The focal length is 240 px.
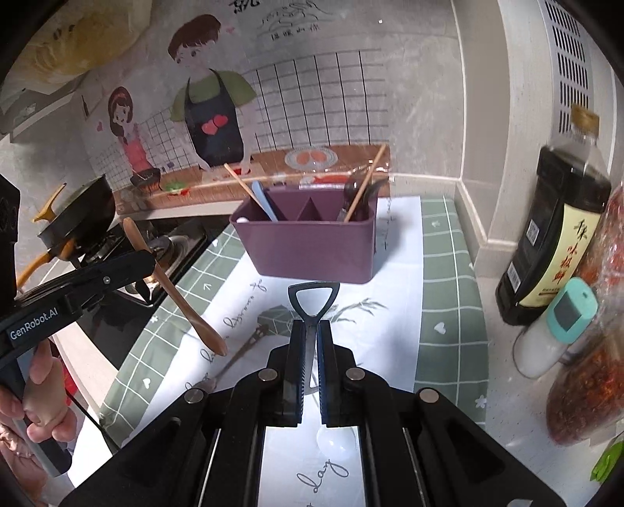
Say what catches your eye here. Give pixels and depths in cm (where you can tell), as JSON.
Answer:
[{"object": "small dark utensil", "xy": [242, 351], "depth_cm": 27.8}, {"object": "white shaker", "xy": [546, 339]}, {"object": "white spoon", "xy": [335, 445], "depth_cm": 18.0}, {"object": "black pan", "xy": [78, 215]}, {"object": "purple divided utensil caddy", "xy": [312, 250], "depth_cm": 30.4}]

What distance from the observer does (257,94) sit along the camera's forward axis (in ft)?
1.298

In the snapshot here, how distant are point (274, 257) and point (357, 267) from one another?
11.7 centimetres

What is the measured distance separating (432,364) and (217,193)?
626 mm

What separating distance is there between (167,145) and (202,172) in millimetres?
150

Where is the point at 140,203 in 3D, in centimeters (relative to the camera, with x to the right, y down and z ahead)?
(-67.9, -24.5, 75.2)

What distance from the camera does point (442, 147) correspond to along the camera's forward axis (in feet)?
1.198

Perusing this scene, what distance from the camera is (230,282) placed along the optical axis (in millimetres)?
375

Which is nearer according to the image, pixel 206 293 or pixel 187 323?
pixel 187 323

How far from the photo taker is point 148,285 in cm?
40.3

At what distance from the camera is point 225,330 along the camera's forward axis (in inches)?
12.07

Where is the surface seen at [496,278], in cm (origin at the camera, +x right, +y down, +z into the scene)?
(27.3, 2.0, 27.7)

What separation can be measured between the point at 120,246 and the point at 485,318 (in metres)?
0.925

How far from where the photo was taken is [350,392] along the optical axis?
0.074m

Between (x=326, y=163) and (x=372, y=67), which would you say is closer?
(x=372, y=67)

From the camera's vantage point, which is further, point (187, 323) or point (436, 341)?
point (187, 323)

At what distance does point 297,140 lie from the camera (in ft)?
1.485

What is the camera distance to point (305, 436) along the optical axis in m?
0.192
